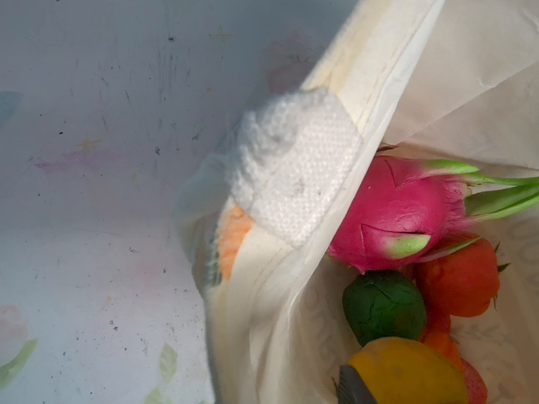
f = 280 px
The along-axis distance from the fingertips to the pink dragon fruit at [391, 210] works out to 10 cm.
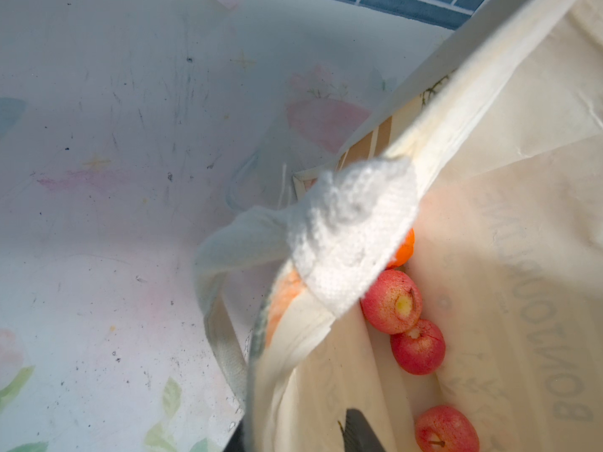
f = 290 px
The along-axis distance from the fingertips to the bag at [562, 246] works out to 13 cm.
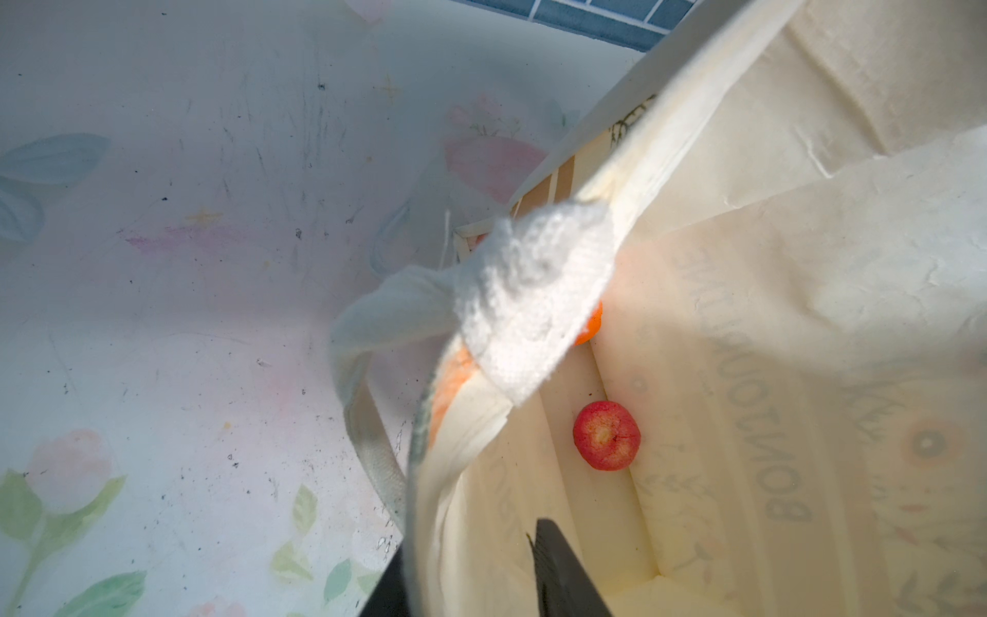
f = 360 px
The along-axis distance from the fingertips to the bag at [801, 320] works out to 12 cm.
